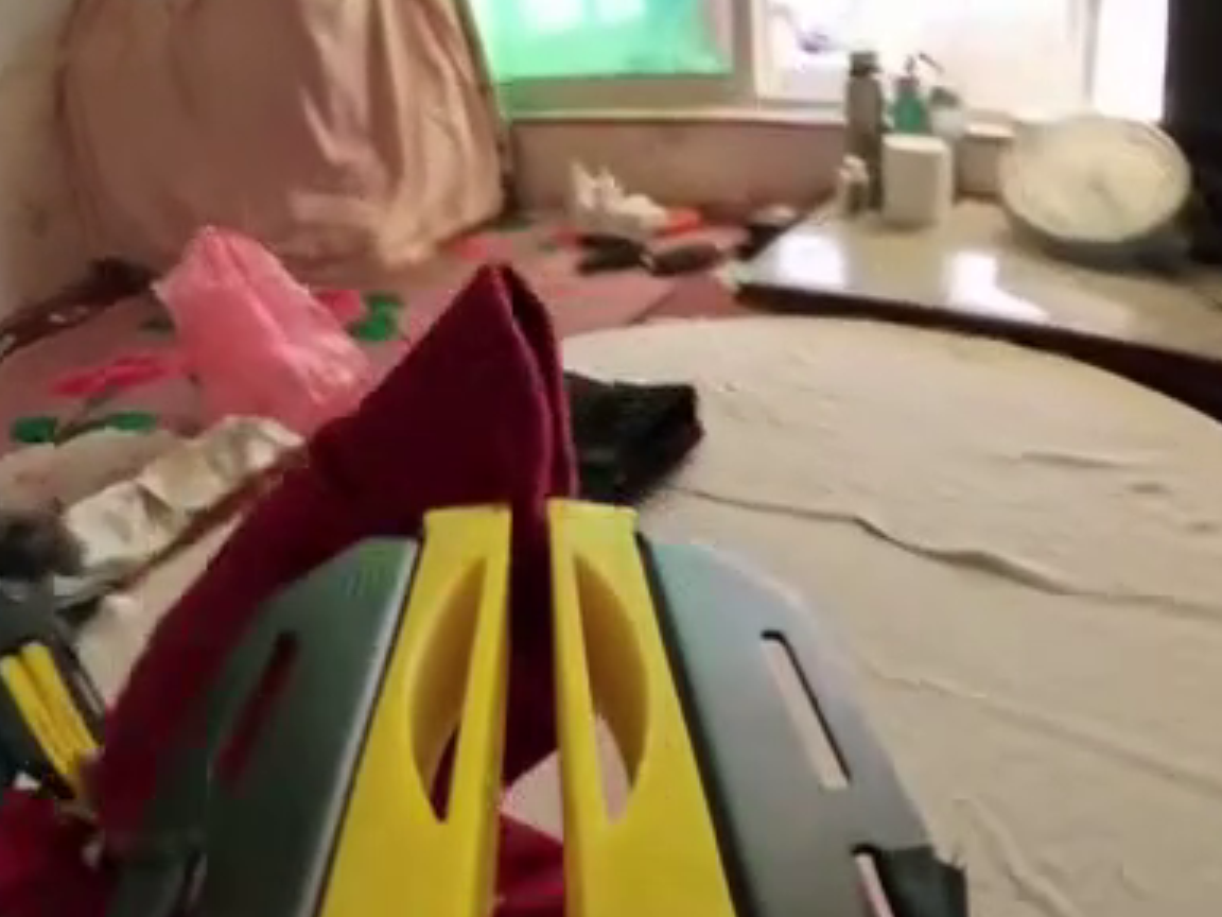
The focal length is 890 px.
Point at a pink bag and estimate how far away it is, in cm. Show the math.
Position in the image: (252, 339)
Opposite edges: (198, 395), (304, 289)
Size in the image = sqrt((304 - 198)^2 + (395 - 289)^2) = 150 px
Actual size: about 21.0 cm
Distance from the camera = focal length * actual size / size in the image = 890 * 21.0 / 150 = 124.6 cm
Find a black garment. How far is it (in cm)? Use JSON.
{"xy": [634, 447], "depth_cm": 78.2}
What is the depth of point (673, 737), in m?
0.082
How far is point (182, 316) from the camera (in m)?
1.157
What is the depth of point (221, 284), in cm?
111.0
